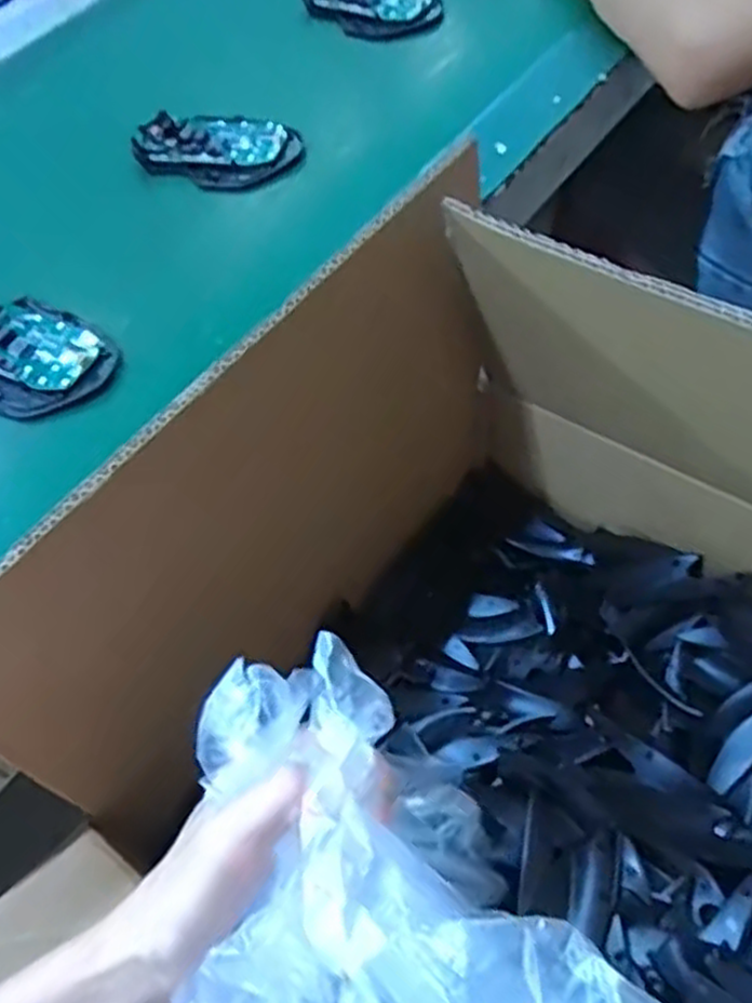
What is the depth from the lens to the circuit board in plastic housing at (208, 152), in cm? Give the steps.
Opposite edges: (131, 146), (303, 158)
Actual span parallel to the image plane ≈ 11.6 cm
Span in pixels = √((303 − 131)² + (158 − 146)²) = 172 px
Focal length ≈ 790 px
Distance from the camera = focal length × actual span ÷ span in pixels = 790 × 11.6 ÷ 172 = 53.3 cm
